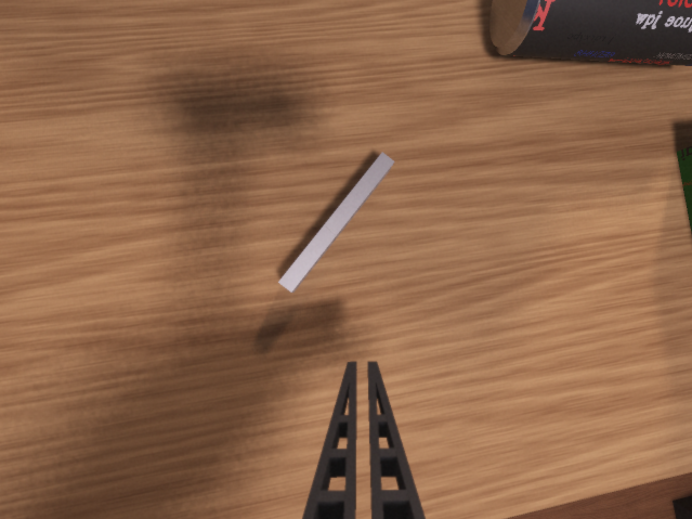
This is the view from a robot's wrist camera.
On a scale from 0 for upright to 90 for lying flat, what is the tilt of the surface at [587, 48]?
about 1 deg
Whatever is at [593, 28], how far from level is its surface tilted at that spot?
about 63 deg
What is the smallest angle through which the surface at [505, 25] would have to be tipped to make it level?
about 90 deg
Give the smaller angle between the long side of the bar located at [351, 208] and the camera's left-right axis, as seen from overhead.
about 52 deg
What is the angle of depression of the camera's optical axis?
about 84 deg
